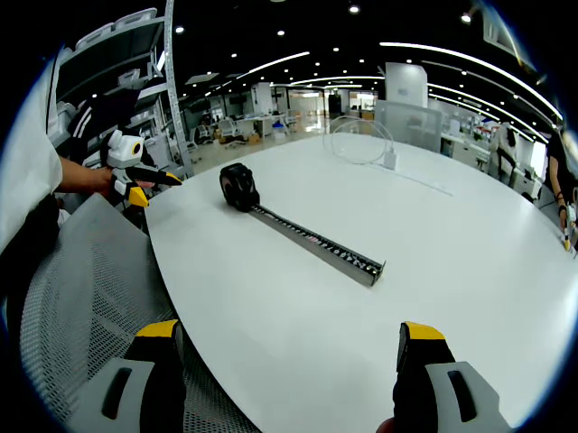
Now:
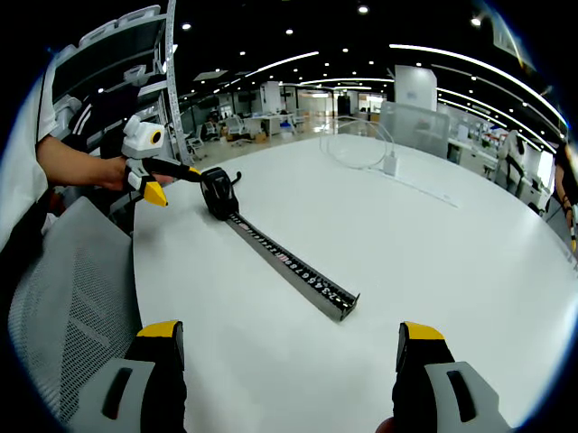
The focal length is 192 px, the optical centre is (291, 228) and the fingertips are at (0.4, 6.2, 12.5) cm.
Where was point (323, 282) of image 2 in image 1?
[353, 256]
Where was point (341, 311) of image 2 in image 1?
[373, 277]
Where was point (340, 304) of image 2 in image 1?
[370, 271]
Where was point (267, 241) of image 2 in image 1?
[295, 226]
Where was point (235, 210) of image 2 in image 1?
[256, 202]
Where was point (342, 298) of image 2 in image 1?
[371, 266]
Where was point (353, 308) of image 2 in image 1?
[381, 274]
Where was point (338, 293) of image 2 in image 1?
[366, 263]
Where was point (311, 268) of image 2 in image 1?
[340, 245]
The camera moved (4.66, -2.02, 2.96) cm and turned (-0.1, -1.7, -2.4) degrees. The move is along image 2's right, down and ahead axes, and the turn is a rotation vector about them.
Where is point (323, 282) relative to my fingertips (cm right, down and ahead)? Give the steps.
In image 1: (353, 256)
Lens distortion: small
With the camera's turn undone = (353, 256) rotated by (0.1, 1.7, 2.4) degrees = (358, 259)
Parallax in x = 358 - 323 = 35 px
Pixels from centre = 358 - 291 = 67 px
Depth = (focal length · move right - pixels from centre · move ahead) / parallax = (192 · 4.66 - 67 · 2.96) / 35 = (894.72 - 198.32) / 35 = 696.4 / 35 = 19.9 cm
Right of the camera ≈ 3.5 cm
Down from the camera ≈ 5.8 cm
Offset = (right, down, depth) - fingertips = (3.5, 5.8, 19.9) - (0.4, 6.2, 12.5) = (3.1, -0.4, 7.4) cm
Between the fingers? no
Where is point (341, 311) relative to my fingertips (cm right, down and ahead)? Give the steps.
In image 1: (373, 277)
Lens distortion: too large to triangulate
Depth by eye ≈ 16.2 cm
Right of the camera ≈ 4.7 cm
Down from the camera ≈ 7.7 cm
Offset = (right, down, depth) - fingertips = (4.7, 7.7, 16.2) - (0.4, 6.2, 12.5) = (4.3, 1.5, 3.7) cm
Between the fingers? no
